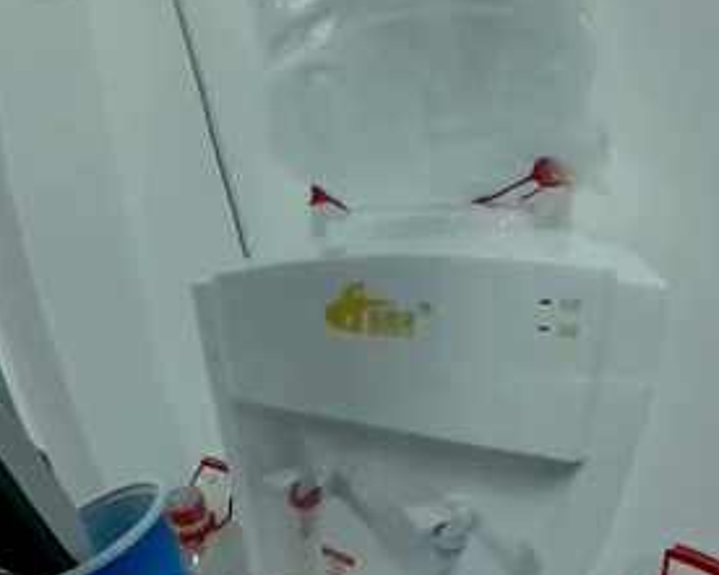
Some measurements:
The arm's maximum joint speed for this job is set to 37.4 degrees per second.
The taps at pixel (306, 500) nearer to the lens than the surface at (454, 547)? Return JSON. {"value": false}
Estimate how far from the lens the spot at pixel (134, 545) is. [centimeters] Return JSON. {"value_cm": 9.5}
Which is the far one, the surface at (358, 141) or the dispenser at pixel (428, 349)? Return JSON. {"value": "surface at (358, 141)"}
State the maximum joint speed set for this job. 37.4 degrees per second
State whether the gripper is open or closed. Can't tell; no gripper is clearly visible
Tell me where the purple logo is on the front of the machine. The logo is yellow, not purple, and it is on the upper front panel, left of centre.
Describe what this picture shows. A white water dispenser with a large clear bottle on top stands against a pale wall, with a blue bin-like container and a clear bottle with a red cap at the lower left.
